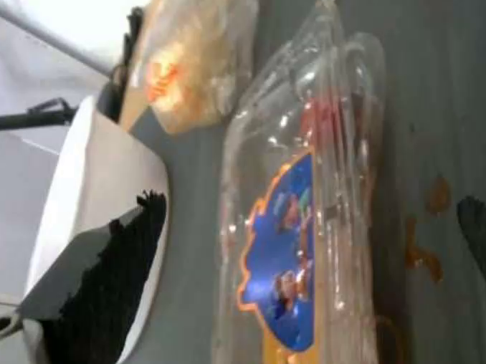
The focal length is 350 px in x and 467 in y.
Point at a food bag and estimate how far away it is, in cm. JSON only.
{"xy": [193, 72], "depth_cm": 27.1}
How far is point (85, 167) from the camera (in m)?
0.303
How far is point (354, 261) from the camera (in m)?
0.137
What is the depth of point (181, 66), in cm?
26.6
